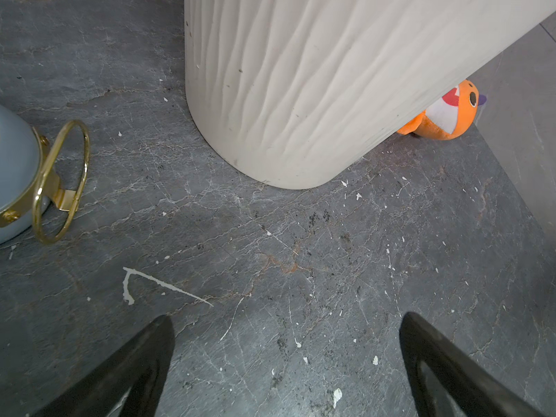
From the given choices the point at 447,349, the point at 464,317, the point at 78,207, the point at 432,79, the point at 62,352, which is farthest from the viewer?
the point at 464,317

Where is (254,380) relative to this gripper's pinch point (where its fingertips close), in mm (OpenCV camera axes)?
(-21, 74, 87)

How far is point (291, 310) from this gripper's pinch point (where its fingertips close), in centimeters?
12.2

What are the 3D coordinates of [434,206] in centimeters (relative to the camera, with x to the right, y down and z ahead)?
(25.0, -0.4, 36.0)

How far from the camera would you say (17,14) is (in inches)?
8.36

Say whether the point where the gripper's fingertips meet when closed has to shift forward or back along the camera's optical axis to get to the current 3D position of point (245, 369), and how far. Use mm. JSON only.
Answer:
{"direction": "forward", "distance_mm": 87}

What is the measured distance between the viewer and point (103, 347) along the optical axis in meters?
0.158

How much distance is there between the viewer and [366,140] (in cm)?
18.6

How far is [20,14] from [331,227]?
350 millimetres

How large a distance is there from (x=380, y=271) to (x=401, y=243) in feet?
0.189

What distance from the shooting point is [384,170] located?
0.342 meters

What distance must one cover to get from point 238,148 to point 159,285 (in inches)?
4.78

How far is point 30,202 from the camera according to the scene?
0.143 metres

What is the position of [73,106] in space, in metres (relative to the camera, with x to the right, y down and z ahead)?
(-0.174, -0.082, 0.203)

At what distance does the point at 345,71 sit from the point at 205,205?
0.506 ft

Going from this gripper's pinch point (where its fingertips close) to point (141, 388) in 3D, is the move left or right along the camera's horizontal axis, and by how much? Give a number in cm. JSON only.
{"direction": "left", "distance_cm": 5.0}

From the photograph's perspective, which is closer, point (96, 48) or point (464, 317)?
point (96, 48)

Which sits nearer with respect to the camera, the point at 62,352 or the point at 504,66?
the point at 62,352

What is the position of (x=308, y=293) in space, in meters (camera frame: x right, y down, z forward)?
(0.030, 0.075, 0.225)

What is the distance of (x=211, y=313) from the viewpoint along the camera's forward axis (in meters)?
0.188

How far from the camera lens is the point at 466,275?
1.074ft

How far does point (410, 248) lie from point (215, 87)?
291mm

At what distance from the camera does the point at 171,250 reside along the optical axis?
19.3cm

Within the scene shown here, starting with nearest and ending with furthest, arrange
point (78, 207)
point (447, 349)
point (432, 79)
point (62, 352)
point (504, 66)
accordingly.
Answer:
point (447, 349)
point (432, 79)
point (62, 352)
point (78, 207)
point (504, 66)

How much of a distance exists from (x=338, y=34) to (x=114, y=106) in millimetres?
209

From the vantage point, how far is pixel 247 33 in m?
0.130

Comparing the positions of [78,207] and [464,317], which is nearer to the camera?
[78,207]
